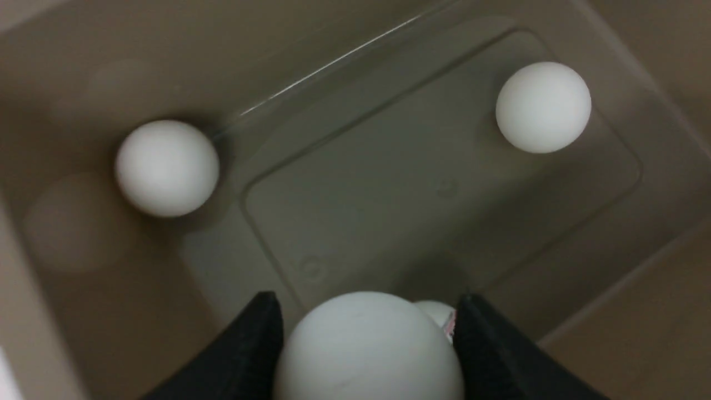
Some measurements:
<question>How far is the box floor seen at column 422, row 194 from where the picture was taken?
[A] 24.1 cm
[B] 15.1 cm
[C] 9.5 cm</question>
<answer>A</answer>
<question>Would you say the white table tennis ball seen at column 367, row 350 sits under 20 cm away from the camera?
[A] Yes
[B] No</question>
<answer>A</answer>
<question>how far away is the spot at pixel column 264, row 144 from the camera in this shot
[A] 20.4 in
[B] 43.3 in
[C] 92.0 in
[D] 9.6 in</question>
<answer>D</answer>
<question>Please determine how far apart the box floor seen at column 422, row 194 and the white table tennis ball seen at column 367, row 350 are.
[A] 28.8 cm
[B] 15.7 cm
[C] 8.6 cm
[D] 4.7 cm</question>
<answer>B</answer>
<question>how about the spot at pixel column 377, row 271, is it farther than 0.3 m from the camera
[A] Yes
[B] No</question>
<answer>B</answer>
